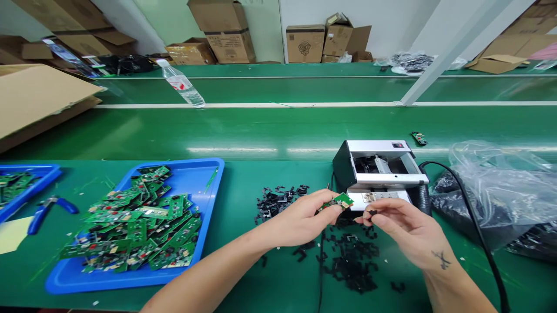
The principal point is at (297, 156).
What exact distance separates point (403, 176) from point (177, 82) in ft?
2.800

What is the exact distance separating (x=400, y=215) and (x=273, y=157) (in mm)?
357

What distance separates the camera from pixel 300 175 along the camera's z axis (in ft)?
1.322

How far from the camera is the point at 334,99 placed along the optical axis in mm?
1238

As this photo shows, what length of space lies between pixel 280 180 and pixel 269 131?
27.8 centimetres

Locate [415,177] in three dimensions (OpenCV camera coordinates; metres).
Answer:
(0.208, 0.049, 0.240)

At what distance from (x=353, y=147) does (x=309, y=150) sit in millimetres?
203

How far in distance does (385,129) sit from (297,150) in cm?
38.1

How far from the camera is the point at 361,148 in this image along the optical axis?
0.280 metres

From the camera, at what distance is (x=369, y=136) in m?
0.517

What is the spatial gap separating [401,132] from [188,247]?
78.0 centimetres

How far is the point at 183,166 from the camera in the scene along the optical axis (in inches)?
16.52

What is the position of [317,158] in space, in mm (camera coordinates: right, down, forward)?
(65, 8, 446)

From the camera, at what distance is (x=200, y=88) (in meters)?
1.319

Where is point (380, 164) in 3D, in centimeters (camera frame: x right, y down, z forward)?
(16.8, 2.1, 27.7)

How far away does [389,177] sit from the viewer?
242mm

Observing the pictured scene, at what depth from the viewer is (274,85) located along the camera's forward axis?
47.23 inches

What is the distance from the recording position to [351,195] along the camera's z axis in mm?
288

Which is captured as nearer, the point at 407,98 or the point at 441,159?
the point at 441,159
